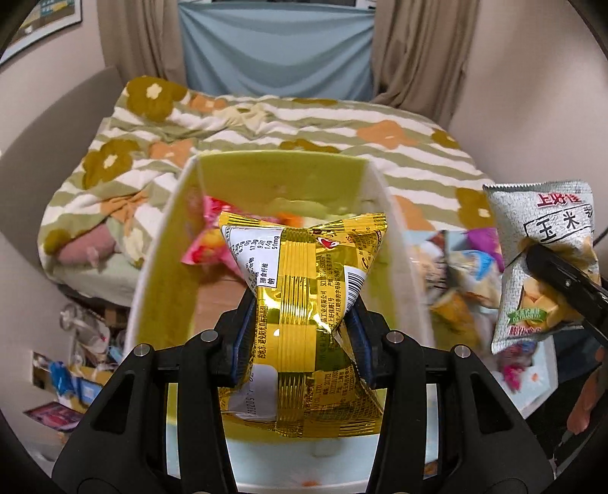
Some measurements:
**Question:** Is pixel (459, 138) farther from the camera than pixel (279, 134)?
a. Yes
b. No
**Answer:** a.

**Question:** how far is pixel (492, 152) from pixel (421, 121) in real life
a. 732 millimeters
b. 436 millimeters
c. 1229 millimeters
d. 2064 millimeters
**Answer:** b.

**Question:** Let me know whether pixel (492, 152) is farther from the camera than 490 millimeters.
a. Yes
b. No
**Answer:** a.

**Question:** please estimate depth for pixel (421, 121)
a. 1514 millimeters
b. 3085 millimeters
c. 2161 millimeters
d. 1061 millimeters
**Answer:** d.

